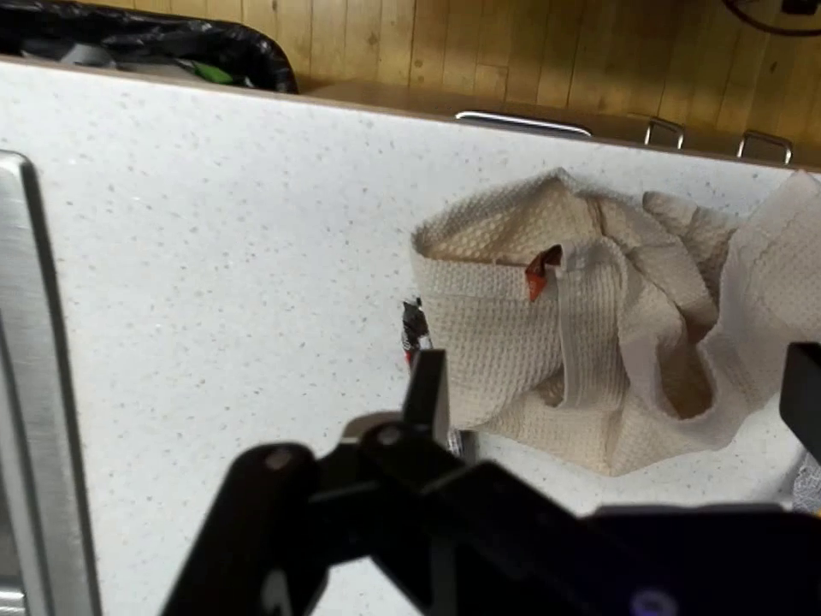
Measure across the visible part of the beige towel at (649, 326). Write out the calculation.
True size ≈ 16.1 cm
Edge pixels: (648, 465), (650, 193)
Size in the image = √((650 − 648)² + (465 − 193)²) = 272 px
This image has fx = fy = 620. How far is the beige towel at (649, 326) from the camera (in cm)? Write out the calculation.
Depth = focal length × true size / size in the image = 620 × 16.1 / 272 = 36.7 cm
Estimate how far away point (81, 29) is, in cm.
64.9
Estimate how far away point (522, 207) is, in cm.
32.8
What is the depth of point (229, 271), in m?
0.346
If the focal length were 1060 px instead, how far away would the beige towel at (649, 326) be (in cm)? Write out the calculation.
Depth = focal length × true size / size in the image = 1060 × 16.1 / 272 = 62.7 cm
